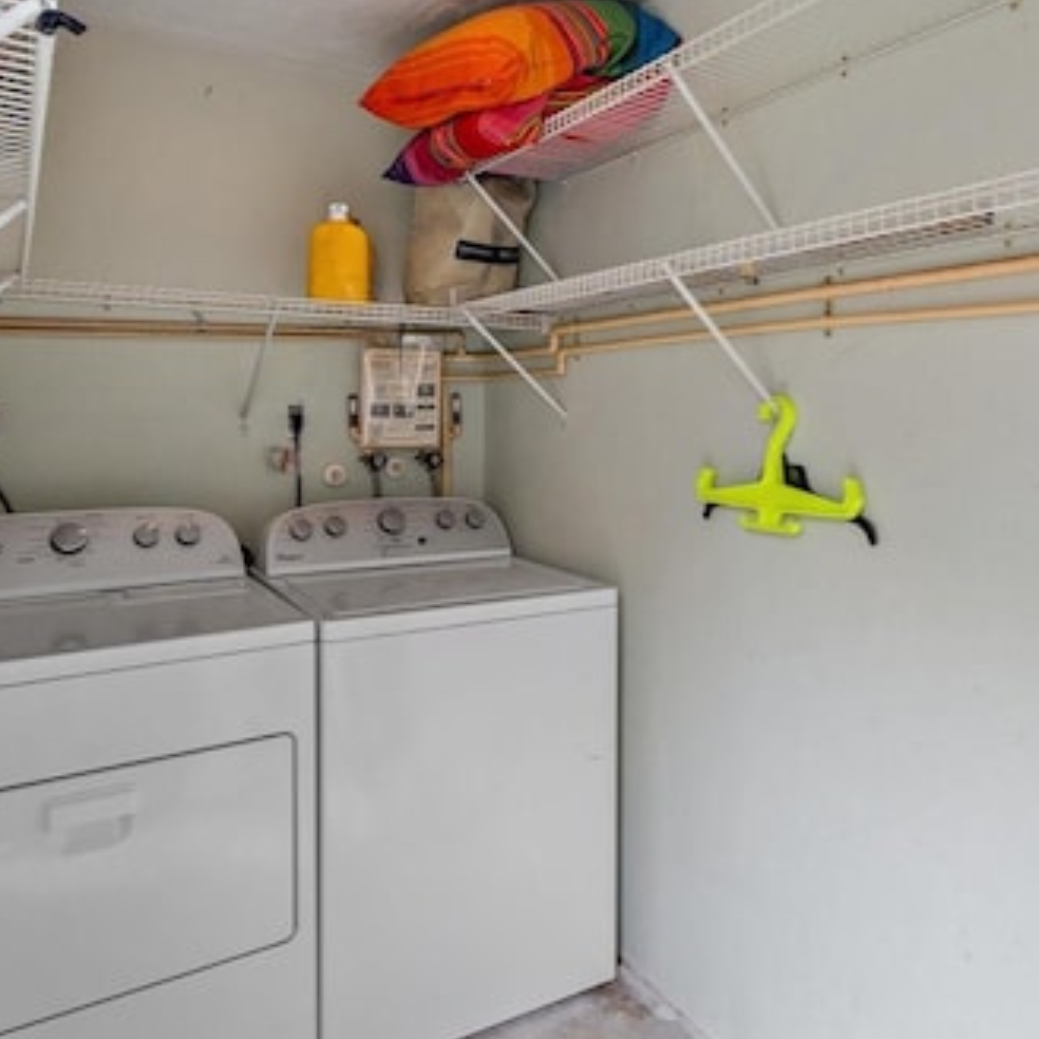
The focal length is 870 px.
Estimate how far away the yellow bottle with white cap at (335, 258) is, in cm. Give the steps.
Opposite edges: (339, 202), (339, 302)
True size ≈ 29.0 cm
Size in the image = 302 - 202 = 100 px
Distance = focal length · true size / size in the image = 870 · 29.0 / 100 = 252.3 cm
